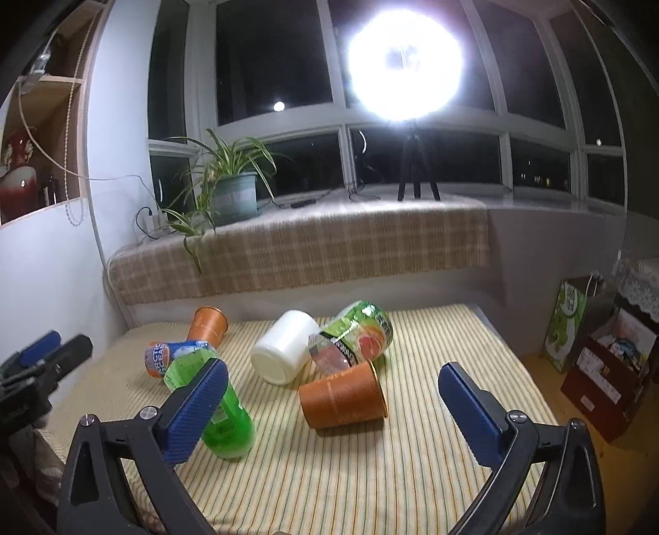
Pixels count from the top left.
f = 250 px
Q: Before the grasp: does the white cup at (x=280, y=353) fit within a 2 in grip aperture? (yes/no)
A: No
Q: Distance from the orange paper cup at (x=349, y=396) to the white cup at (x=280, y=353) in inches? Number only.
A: 4.5
